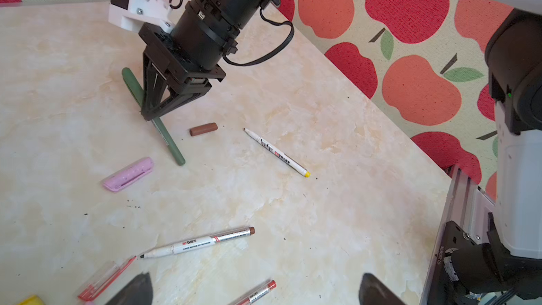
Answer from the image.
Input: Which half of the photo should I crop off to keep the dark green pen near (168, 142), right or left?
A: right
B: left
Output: A
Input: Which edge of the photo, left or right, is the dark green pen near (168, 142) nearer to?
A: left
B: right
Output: A
